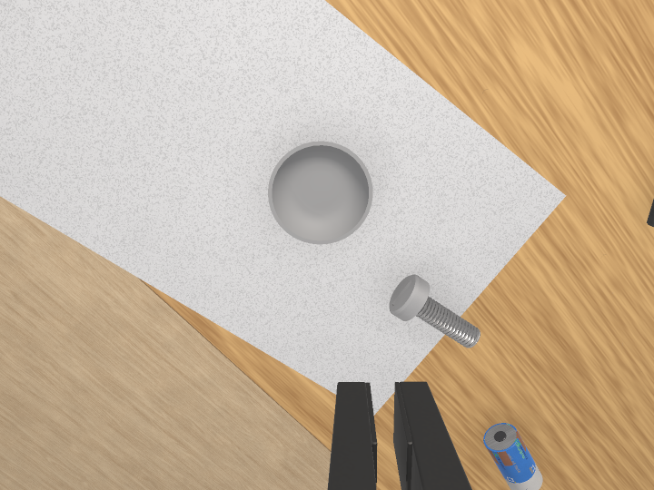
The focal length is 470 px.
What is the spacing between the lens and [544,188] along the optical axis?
15.06 inches

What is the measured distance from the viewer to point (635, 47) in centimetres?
35.2

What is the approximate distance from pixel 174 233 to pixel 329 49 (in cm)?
18.7

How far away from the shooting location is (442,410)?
0.447 meters

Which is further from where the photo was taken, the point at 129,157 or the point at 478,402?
the point at 478,402

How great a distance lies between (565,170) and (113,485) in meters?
1.394

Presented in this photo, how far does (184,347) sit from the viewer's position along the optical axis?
1.166 meters

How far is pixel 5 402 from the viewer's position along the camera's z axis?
1191 millimetres

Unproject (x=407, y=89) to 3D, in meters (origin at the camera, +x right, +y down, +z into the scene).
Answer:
(0.061, -0.117, 0.354)

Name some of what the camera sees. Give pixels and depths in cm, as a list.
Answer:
- bowl (320,192): 37.2 cm
- battery (512,457): 42.6 cm
- bolt (432,312): 38.2 cm

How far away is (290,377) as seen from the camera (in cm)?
42.8

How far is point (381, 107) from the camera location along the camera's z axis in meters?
0.357

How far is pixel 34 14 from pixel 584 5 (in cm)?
39.2

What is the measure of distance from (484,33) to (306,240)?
0.202 m

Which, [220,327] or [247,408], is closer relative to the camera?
[220,327]

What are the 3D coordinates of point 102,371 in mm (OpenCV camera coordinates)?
(-562, 317, 1176)

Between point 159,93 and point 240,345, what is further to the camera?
point 240,345

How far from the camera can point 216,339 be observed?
413 millimetres
